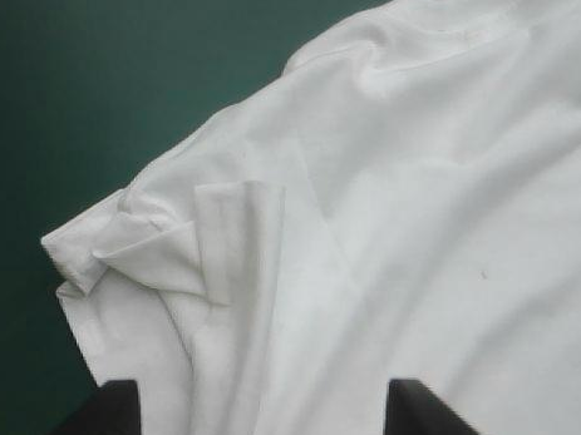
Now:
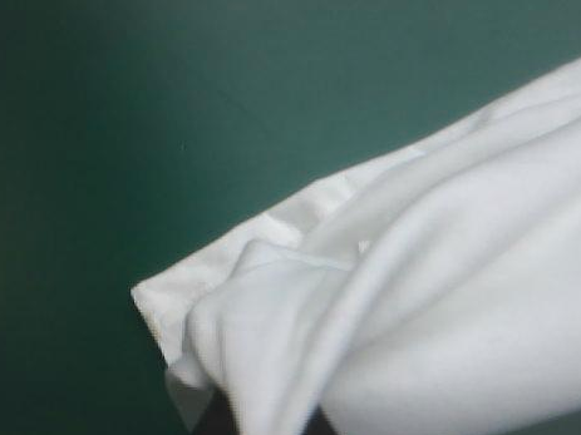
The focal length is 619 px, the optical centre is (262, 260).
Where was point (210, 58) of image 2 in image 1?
[98, 125]
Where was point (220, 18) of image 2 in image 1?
[104, 87]
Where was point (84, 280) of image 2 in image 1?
[0, 333]
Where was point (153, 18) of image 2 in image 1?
[42, 88]
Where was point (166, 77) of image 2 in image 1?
[59, 143]
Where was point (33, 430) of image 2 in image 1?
out of view
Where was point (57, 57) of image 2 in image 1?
out of view
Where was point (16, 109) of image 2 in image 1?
out of view
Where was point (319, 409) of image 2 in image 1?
on the gripper
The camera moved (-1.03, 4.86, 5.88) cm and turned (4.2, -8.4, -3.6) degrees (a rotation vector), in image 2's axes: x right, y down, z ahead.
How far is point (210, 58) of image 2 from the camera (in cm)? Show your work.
Match in image 1: (98, 125)
Lens distortion: small
With the camera's turn undone = (98, 125) rotated by (-4.2, 8.4, 3.6) degrees = (201, 168)
Parallax in y = 168 − 58 = 110 px
Pixels from centre = 168 − 260 = -92 px
Depth = (focal length × move down − pixels from centre × move ahead) ÷ parallax = (619 × 4.86 − (-92) × 5.88) ÷ 110 = (3008.34 − (-540.96)) ÷ 110 = 3549.3 ÷ 110 = 32.3 cm
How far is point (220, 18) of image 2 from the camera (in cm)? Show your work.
Match in image 1: (104, 87)
Lens distortion: small
With the camera's turn undone = (104, 87) rotated by (-4.2, 8.4, 3.6) degrees = (209, 132)
Parallax in y = 132 − 18 = 114 px
Pixels from centre = 132 − 260 = -128 px
Depth = (focal length × move down − pixels from centre × move ahead) ÷ parallax = (619 × 4.86 − (-128) × 5.88) ÷ 114 = (3008.34 − (-752.64)) ÷ 114 = 3760.98 ÷ 114 = 33.0 cm
